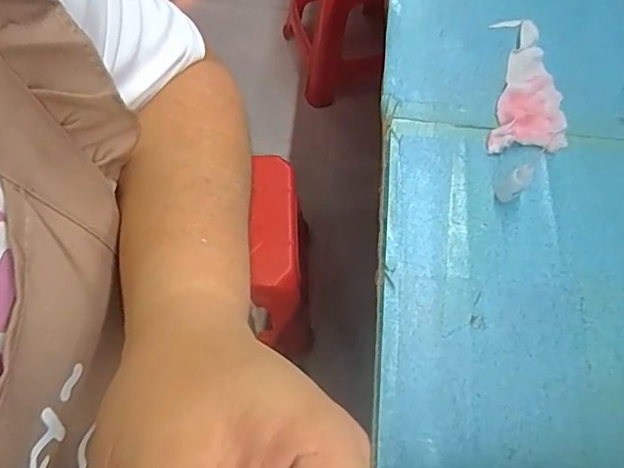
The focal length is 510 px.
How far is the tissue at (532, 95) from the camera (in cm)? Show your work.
Endpoints: (527, 20), (527, 146)
Actual size ≈ 17.9 cm
Size in the image = 146 - 20 = 126 px
Distance from the camera = focal length * actual size / size in the image = 510 * 17.9 / 126 = 72.5 cm
